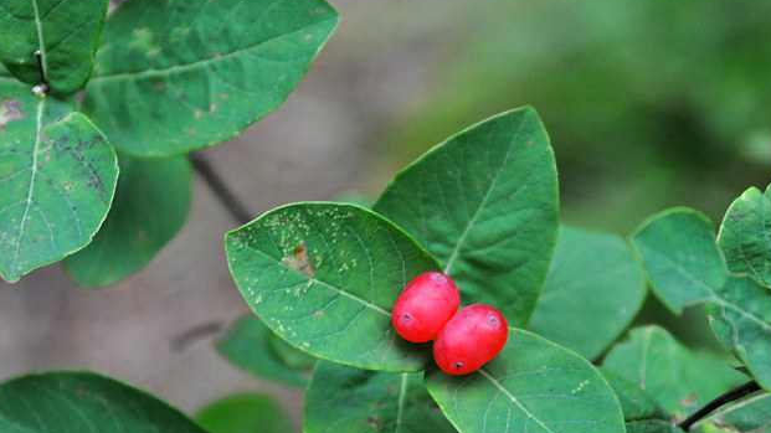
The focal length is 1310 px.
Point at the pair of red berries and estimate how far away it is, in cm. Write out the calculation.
Location: (448, 324)
Opposite edges: (400, 293), (498, 354)
Size in pixels = sqrt((498 - 400)^2 + (354 - 293)^2) = 115 px
Physical size ≈ 1.4 cm
Distance from the camera = focal length * physical size / size in pixels = 1310 * 1.4 / 115 = 15.9 cm
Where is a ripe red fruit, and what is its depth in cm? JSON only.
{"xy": [471, 339], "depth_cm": 15.7}
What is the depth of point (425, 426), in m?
0.171
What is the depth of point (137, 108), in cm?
18.6
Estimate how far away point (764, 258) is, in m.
0.158
